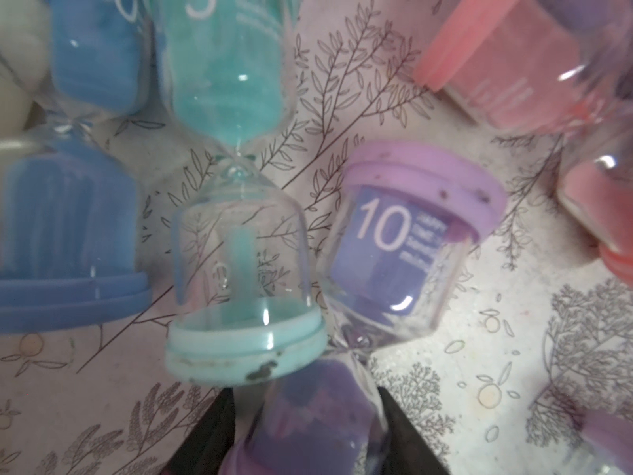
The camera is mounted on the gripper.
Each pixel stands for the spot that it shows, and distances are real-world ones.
Point (x=51, y=403) lies at a distance from point (x=118, y=242) of about 2.6 inches.
Between point (x=63, y=224) and point (x=549, y=337), the more distant from the lens is point (x=549, y=337).
Point (x=529, y=373) has a depth from the camera of 4.0 inches.
Relative to the camera, point (x=574, y=212) sits at a depth of 3.7 inches.
Point (x=118, y=242) lies at roughly 2.9 inches from the camera.
From the viewpoint of this photo, point (x=51, y=403) is 3.5 inches away.
